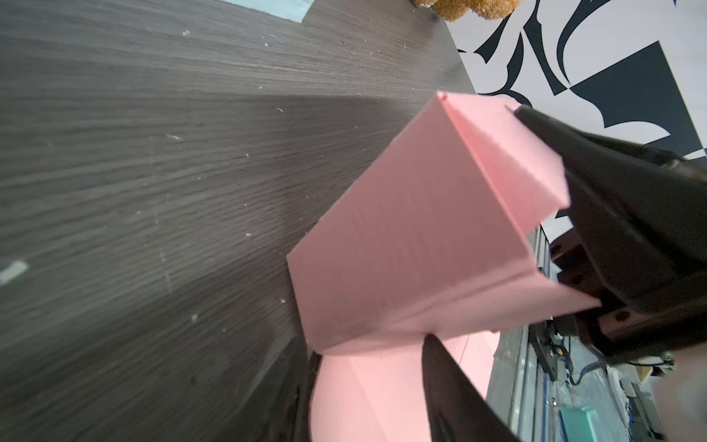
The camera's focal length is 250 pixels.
Relative to the gripper, is the pink paper box at (413, 261) on the left? no
Estimate depth: the pink paper box at (413, 261). In mm, please. Digits only. 73
Operator here: in the gripper camera, should I jog up or down to aim at the pink paper box at (413, 261)? up
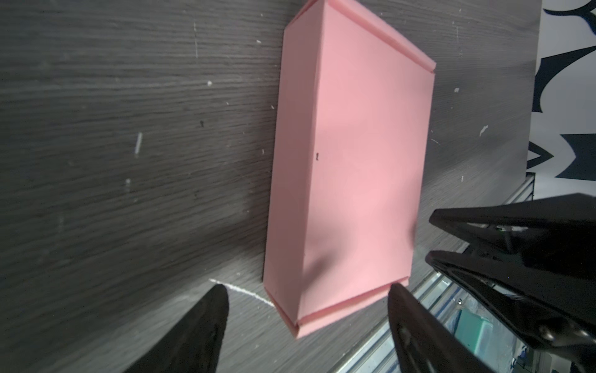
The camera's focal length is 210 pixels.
Relative to the gripper, is the pink paper box at (357, 79) on the left? no
Estimate depth: the pink paper box at (357, 79). In mm, please. Digits only. 108
Operator here: in the gripper camera, should I jog up or down to aim at the pink paper box at (357, 79)? up
